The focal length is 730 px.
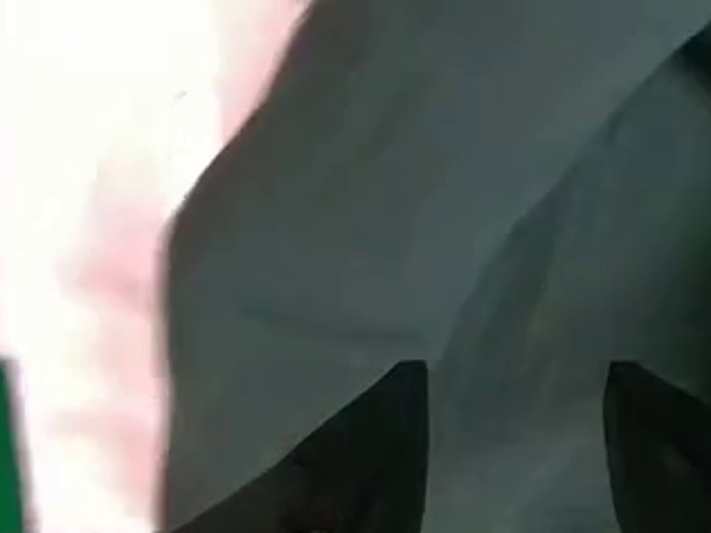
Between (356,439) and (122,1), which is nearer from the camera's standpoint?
(356,439)

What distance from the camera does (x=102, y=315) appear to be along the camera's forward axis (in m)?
0.191

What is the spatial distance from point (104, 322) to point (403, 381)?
0.389 feet

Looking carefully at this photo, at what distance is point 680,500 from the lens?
0.072 meters

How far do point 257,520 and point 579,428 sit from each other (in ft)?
0.404

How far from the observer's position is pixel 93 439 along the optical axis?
0.655 feet

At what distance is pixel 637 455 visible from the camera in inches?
3.29

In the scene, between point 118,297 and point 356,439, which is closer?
point 356,439

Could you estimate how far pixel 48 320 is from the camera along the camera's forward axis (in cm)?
19.2

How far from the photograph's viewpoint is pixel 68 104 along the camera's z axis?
0.182 m

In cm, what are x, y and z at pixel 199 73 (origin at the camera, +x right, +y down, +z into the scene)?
(-3.7, -4.6, 17.8)

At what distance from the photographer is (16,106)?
18.4 centimetres

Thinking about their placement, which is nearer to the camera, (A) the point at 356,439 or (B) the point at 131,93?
(A) the point at 356,439

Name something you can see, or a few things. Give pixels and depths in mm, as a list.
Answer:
- pale strip (93, 192): 186 mm

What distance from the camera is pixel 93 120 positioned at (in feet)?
0.599

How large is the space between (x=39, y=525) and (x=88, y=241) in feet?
0.270

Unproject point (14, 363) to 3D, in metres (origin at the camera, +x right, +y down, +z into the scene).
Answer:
(-0.087, 0.025, 0.196)
